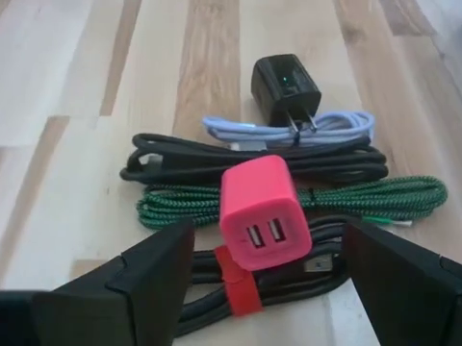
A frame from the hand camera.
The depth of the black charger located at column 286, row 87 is 0.19m.
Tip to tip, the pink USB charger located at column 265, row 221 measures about 0.05m.
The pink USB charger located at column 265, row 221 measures 0.03m across.
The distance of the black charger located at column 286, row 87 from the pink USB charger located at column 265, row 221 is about 0.10m.
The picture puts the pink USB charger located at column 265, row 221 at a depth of 0.12m.
